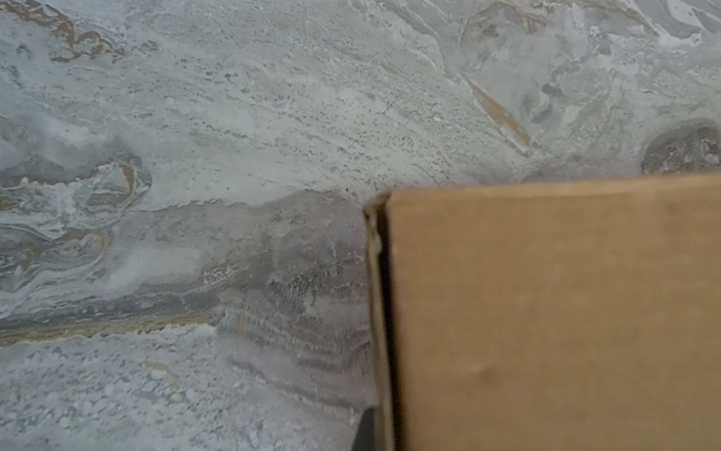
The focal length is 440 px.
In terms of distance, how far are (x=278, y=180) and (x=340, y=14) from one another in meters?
0.092

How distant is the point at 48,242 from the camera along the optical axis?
0.611 feet

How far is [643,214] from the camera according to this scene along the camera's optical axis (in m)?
0.069

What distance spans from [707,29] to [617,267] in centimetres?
35.0

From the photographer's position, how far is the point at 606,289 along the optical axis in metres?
0.063

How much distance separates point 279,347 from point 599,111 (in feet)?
0.738

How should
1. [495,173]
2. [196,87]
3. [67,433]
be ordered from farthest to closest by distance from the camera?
[495,173]
[196,87]
[67,433]

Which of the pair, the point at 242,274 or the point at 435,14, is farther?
the point at 435,14

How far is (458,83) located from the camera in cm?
24.0

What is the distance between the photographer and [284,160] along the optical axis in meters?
0.212

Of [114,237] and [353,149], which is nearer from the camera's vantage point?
[114,237]

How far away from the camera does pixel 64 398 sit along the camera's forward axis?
0.180 meters

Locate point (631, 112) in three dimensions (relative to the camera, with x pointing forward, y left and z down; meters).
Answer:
(0.267, -0.175, -0.068)

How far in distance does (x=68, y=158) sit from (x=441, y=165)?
0.167m

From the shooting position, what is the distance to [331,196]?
0.214 m

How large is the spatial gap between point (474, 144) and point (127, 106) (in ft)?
0.555

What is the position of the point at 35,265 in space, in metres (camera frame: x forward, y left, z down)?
(0.184, 0.124, 0.013)

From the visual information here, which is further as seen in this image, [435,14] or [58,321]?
[435,14]

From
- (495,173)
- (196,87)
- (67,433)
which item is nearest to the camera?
(67,433)

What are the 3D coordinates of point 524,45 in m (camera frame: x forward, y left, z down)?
(0.255, -0.101, -0.104)

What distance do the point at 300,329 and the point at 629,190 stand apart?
156 millimetres

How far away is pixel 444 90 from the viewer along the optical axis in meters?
0.237

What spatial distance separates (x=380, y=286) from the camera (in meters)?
0.070
